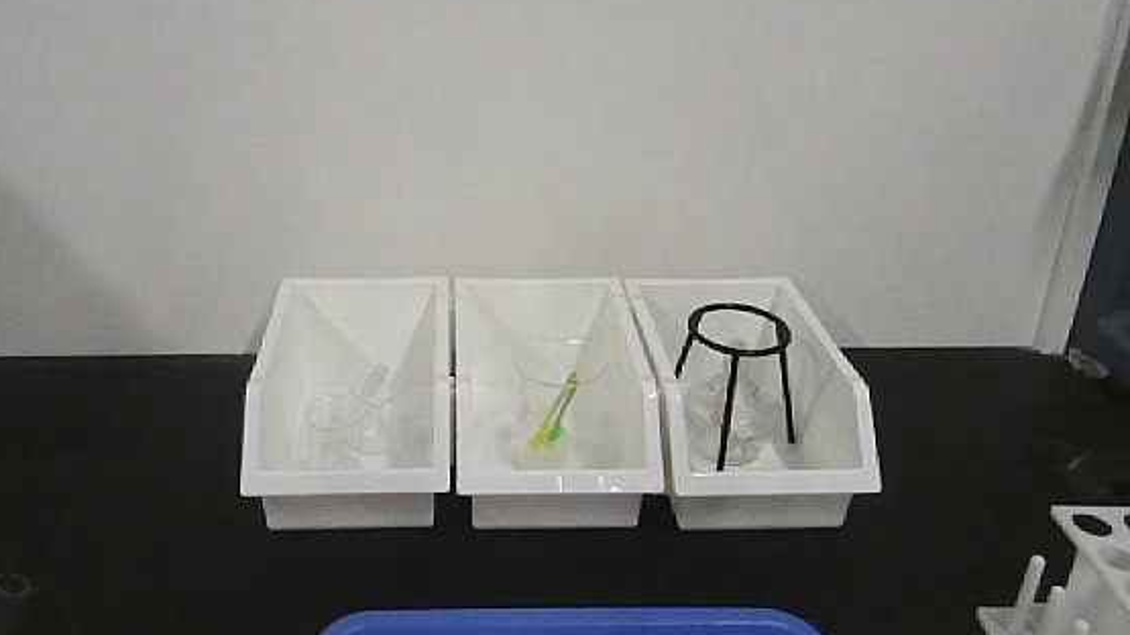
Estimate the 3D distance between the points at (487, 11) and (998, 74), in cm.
47.5
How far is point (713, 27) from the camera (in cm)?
89.5
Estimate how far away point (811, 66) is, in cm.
91.6
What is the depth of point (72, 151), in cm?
93.4
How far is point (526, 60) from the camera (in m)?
0.906
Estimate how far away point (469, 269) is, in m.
0.988
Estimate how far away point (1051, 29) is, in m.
0.902
